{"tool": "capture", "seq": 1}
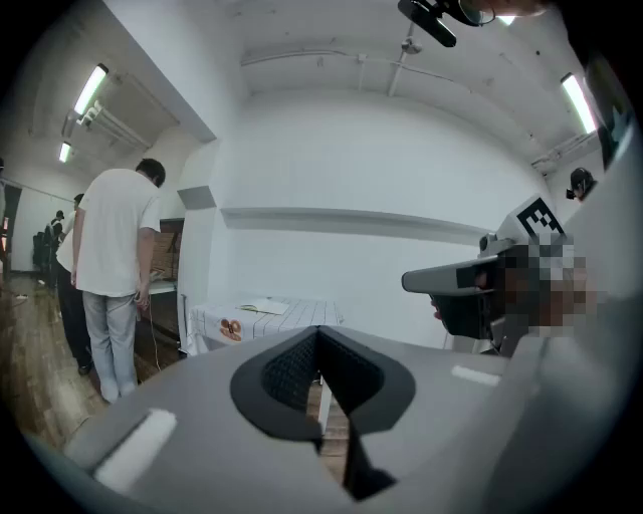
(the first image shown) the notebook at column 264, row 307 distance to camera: 0.86m.
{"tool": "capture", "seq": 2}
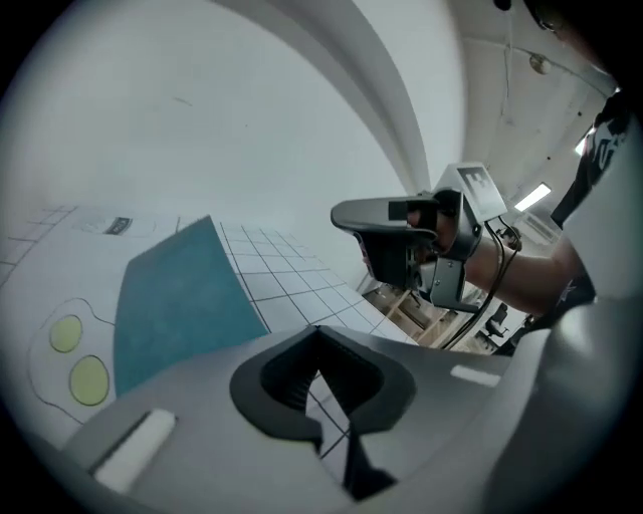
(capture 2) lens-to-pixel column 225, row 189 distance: 0.38m.
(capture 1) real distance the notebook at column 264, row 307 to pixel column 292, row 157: 1.22m.
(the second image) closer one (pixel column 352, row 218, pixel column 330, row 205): Pixel column 352, row 218.
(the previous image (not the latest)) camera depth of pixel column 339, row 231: 1.28m.
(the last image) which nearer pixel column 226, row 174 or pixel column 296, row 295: Pixel column 296, row 295.
